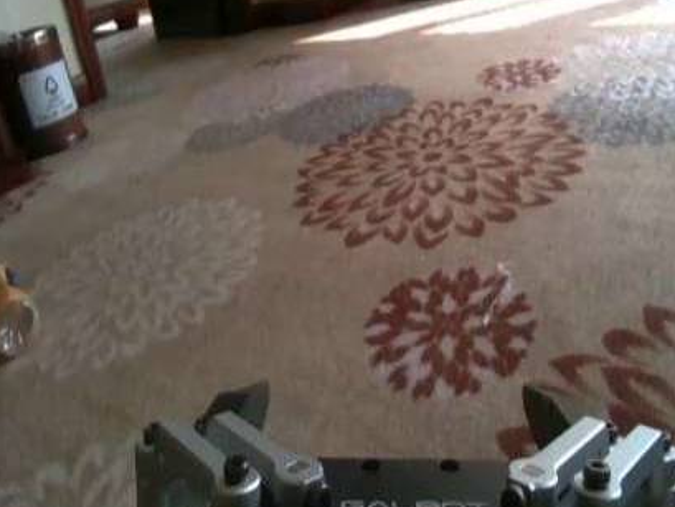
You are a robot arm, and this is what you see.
- Give the depth of the white-and-red banded can seen at [45, 90] relative to the camera. Use a full sentence.
- The image puts the white-and-red banded can seen at [45, 90] at a depth of 161.1cm.
- which is deeper the small brown bottle seen at [5, 311] or point [289, 48]
Use a full sentence.
- Of the small brown bottle seen at [5, 311] and point [289, 48], the one with the larger depth is point [289, 48].
- How far back from point [647, 106] is point [594, 2] along the optical axis? Use a full sentence.
- How much farther point [594, 2] is than point [647, 106] from the camera: 74.1cm.
